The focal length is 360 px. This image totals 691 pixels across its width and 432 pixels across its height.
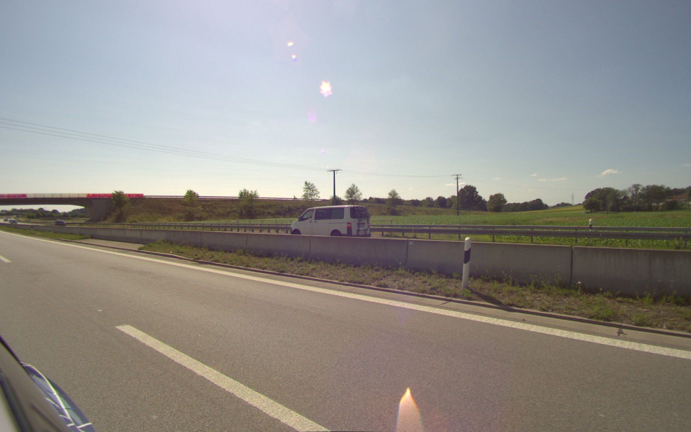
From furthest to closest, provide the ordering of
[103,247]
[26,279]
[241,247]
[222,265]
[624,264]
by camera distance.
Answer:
1. [103,247]
2. [241,247]
3. [222,265]
4. [26,279]
5. [624,264]

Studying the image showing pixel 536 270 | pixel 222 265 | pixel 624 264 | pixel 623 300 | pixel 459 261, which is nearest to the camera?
pixel 623 300

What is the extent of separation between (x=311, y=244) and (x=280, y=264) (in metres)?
1.09

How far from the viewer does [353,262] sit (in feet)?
32.2

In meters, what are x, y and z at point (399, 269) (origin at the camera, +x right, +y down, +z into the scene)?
(1.46, 1.30, 8.82)

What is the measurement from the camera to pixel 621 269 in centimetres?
613

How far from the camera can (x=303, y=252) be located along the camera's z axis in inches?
446

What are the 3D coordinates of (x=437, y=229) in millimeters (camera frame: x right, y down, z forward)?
(5982, 876, 22176)

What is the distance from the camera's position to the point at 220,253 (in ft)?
45.4

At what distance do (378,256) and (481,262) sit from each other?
104 inches

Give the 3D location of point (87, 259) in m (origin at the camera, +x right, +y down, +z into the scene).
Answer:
(-9.87, 1.68, 14.02)

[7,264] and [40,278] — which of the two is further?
[7,264]

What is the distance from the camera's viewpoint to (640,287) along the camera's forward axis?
5885 millimetres

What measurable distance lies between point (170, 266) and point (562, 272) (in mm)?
10781

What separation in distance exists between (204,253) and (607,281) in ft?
41.0

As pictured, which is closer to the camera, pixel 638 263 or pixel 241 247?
pixel 638 263

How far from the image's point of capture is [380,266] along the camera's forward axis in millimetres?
9094

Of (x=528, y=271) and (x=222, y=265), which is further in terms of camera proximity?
(x=222, y=265)

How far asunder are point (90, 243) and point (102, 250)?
6.48m

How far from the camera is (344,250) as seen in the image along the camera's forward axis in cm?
1024

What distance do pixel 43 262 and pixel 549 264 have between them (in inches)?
624

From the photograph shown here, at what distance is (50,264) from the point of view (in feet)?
40.5

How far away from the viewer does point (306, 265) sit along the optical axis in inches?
409
